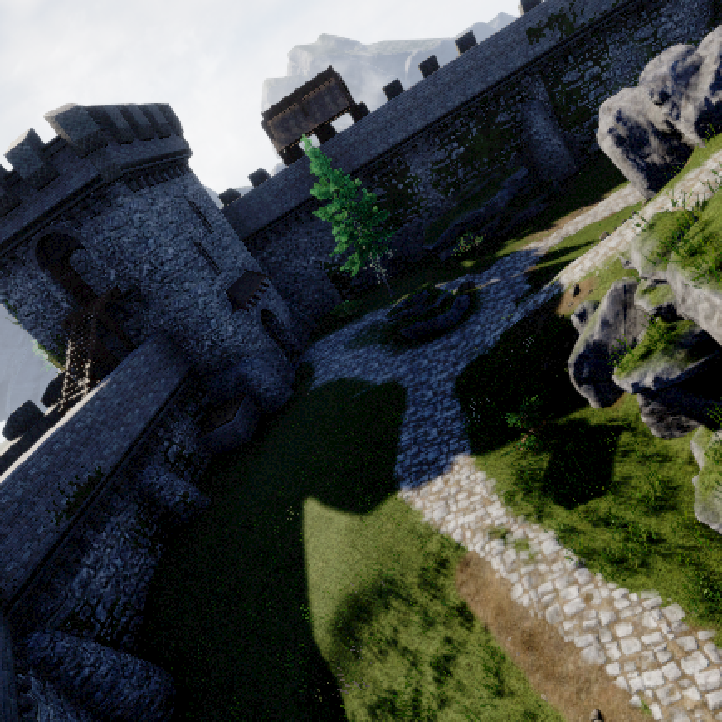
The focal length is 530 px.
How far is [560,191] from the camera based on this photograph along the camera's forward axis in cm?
3488

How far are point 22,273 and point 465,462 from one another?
2579 cm

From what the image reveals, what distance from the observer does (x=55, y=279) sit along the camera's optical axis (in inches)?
1171

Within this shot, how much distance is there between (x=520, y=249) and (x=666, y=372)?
66.3ft

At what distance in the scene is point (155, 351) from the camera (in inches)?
1124

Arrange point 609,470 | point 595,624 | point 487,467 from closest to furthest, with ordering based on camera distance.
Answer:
point 595,624, point 609,470, point 487,467

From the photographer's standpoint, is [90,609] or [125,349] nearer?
[90,609]

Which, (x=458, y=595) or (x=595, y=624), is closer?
(x=595, y=624)

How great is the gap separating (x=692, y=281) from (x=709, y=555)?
208 inches

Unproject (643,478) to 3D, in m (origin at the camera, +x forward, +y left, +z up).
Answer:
(11.95, -6.69, -2.80)

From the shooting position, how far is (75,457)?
21025 mm

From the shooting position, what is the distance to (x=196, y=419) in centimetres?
2967

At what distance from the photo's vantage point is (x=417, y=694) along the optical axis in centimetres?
1228

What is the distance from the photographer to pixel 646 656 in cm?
882

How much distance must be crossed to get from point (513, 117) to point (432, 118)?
18.7ft

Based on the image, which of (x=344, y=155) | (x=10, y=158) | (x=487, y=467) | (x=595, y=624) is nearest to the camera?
(x=595, y=624)

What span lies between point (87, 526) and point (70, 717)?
7.04 m

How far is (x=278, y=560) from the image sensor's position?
18848 millimetres

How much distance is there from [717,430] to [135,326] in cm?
2803

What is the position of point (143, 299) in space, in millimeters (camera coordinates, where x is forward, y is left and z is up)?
(29424, 11435, 3183)

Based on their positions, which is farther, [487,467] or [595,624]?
[487,467]

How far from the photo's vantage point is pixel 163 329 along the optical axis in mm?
30137

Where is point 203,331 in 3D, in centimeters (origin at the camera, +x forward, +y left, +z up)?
(3013, 856, 157)
